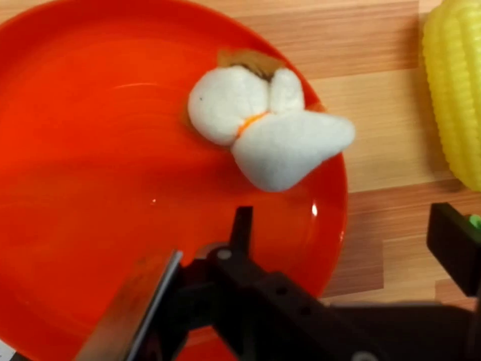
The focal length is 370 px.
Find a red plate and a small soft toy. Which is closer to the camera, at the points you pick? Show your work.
Red plate: at (98, 188), depth ≈ 18.1 cm
Small soft toy: at (249, 116), depth ≈ 14.8 cm
Compare the depths: 14.8 < 18.1
Answer: small soft toy
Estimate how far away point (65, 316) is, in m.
0.19
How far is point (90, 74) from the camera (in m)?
0.17
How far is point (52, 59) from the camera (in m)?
0.16
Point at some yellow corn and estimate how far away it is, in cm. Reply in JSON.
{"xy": [463, 43], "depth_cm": 15.0}
